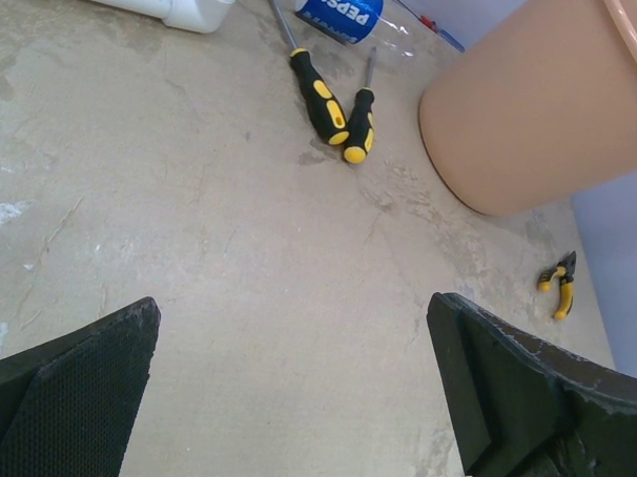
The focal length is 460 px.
Prompt: If the image were rotated 180 degrees, which side of the white pipe at pixel (192, 6) would the blue Pepsi label at pixel (342, 9) be on, left or right?
Response: left

Prompt: If the robot shifts sideways to the camera's left, does it go toward or away from the white pipe at pixel (192, 6)?
Response: toward

